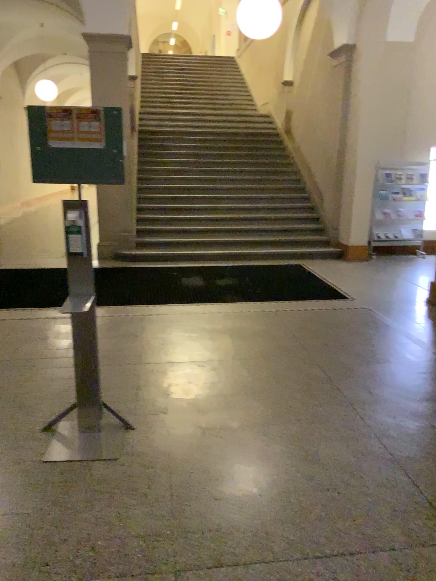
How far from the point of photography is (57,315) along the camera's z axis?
4.91 m

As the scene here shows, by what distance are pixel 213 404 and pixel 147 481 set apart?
86 cm

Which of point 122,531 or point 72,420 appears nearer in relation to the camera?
point 122,531

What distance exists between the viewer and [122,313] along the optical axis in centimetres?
493

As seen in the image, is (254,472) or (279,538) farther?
(254,472)

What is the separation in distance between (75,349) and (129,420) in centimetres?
55

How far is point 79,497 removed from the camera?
2252mm

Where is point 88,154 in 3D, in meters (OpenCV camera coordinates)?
(-0.70, -0.71, 2.63)

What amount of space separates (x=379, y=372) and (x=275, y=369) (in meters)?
0.78

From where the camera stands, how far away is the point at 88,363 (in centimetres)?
278

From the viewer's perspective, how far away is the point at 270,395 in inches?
129

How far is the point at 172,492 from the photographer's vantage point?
229cm

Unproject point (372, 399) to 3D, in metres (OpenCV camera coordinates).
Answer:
(1.04, 0.77, 3.21)

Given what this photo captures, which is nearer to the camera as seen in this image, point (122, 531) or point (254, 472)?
point (122, 531)

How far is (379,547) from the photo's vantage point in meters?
1.98

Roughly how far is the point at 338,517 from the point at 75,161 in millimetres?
2210

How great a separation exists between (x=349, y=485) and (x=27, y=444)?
5.66 feet

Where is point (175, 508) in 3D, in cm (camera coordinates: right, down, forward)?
(-19, 102, 218)

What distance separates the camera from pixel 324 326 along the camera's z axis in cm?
459

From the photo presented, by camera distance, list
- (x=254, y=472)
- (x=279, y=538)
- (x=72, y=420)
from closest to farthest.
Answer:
(x=279, y=538) → (x=254, y=472) → (x=72, y=420)

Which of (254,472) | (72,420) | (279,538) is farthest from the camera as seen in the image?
(72,420)

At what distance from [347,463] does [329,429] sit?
0.33 meters

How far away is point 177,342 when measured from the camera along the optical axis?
4.18 meters
